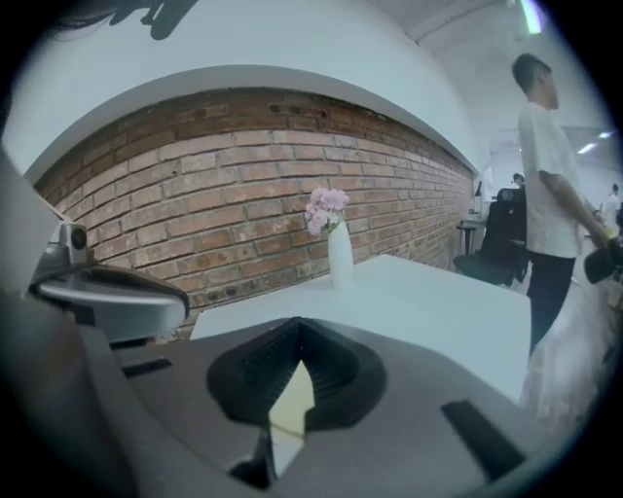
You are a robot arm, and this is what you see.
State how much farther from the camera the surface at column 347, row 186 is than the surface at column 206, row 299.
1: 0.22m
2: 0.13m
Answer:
2: 0.13m
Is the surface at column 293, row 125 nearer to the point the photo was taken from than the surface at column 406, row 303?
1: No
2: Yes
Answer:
1: No
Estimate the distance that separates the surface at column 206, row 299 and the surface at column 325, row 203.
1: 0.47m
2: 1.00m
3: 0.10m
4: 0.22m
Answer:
1: 0.47m
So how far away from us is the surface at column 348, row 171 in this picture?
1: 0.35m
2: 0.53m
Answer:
2: 0.53m
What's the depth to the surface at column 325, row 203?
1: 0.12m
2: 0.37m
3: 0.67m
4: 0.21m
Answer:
2: 0.37m
